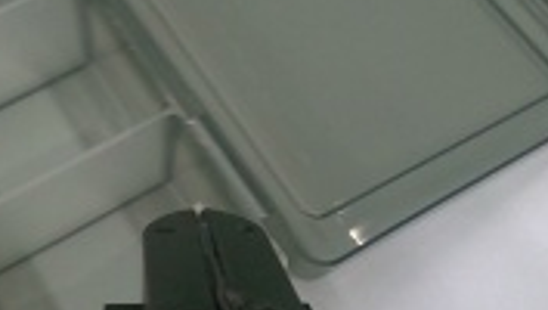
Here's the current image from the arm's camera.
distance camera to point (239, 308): 82 mm
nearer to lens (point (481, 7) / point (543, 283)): Point (543, 283)
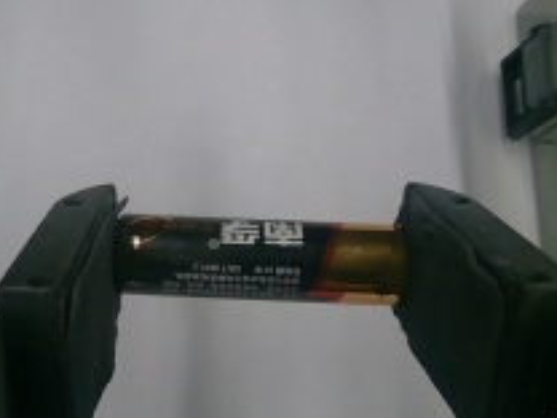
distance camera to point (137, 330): 161 mm
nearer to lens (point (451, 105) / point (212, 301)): Point (212, 301)
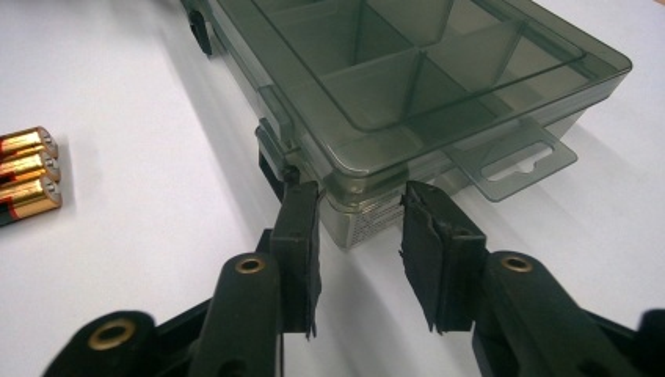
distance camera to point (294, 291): 73 mm
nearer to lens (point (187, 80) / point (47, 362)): Point (47, 362)
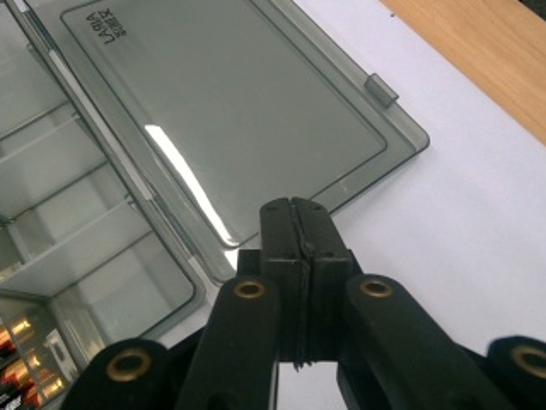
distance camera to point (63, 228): 183 mm
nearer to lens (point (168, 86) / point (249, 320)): Point (249, 320)
